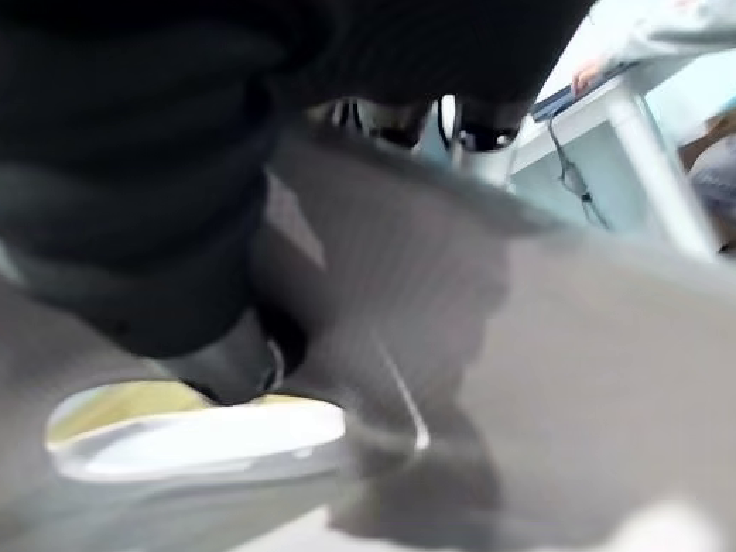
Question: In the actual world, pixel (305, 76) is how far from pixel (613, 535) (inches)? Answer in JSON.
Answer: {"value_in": 5}

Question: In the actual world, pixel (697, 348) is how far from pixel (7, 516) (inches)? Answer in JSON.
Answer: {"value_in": 8}

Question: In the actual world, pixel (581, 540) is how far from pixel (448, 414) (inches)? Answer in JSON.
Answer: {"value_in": 2}

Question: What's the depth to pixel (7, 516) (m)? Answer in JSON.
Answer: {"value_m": 0.13}

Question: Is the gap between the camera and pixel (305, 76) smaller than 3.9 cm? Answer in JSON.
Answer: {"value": false}

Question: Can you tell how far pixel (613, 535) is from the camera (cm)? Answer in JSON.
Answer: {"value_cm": 11}

